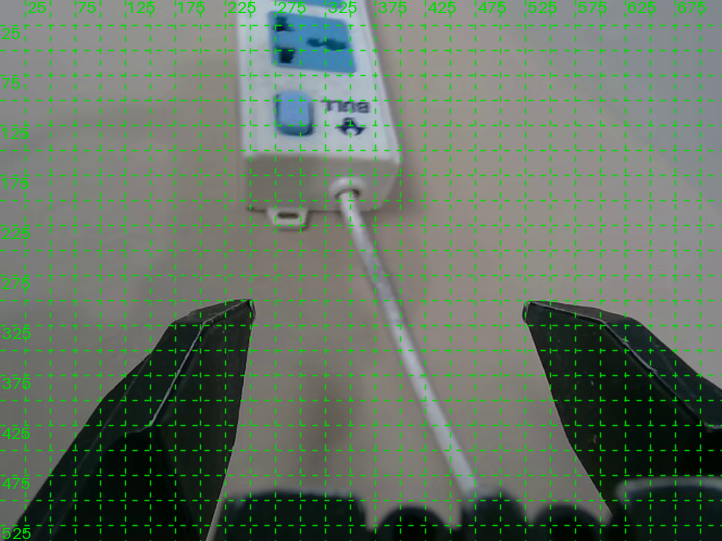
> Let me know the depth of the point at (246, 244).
~0.17 metres
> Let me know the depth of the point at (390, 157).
~0.16 metres
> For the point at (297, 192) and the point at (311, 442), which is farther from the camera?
The point at (297, 192)
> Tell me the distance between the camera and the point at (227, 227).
~0.17 metres
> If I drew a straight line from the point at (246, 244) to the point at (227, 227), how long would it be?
~0.01 metres
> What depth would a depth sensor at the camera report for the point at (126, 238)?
~0.16 metres
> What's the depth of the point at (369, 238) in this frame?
~0.18 metres
